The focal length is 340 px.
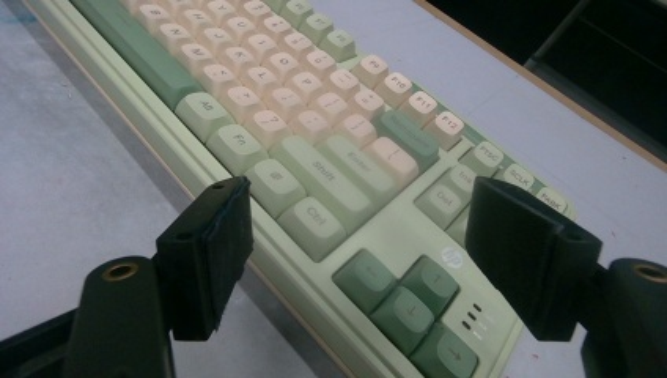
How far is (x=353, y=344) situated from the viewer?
114mm

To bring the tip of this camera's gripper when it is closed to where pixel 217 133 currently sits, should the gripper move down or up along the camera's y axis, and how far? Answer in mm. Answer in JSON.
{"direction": "up", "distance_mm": 30}

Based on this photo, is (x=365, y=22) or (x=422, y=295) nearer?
(x=422, y=295)

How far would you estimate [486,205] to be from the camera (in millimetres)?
89

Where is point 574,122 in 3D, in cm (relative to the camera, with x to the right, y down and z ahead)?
(24.7, -6.8, 34.6)

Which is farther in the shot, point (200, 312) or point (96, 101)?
point (96, 101)

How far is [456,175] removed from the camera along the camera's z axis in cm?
16.7

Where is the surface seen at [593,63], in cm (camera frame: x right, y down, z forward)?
(101.8, -48.8, 132.3)

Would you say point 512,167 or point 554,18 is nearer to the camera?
point 512,167

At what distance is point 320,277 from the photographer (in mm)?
124

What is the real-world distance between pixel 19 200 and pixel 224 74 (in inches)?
3.79

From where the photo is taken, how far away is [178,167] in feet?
0.477

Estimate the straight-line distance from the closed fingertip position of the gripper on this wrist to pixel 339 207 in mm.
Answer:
27

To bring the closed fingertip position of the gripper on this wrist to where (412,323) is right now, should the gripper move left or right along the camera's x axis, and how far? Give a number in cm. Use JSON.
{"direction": "right", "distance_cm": 1.8}

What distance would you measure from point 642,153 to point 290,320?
1.376 ft

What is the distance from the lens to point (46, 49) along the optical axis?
0.179 metres

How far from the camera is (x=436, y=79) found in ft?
1.005

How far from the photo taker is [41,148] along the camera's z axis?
143mm

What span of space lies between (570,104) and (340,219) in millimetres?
390

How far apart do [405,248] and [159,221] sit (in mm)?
102

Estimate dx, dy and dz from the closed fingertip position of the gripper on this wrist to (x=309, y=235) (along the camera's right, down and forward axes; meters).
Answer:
(-0.018, 0.011, 0.016)

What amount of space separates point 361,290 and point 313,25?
16.7 centimetres

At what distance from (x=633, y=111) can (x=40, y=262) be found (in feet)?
5.811

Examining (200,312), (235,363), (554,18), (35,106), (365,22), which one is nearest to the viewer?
(200,312)

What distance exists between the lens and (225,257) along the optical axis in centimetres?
7.8

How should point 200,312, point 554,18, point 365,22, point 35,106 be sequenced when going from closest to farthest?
point 200,312
point 35,106
point 365,22
point 554,18

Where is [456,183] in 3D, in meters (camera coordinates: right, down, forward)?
(0.059, -0.003, 0.164)
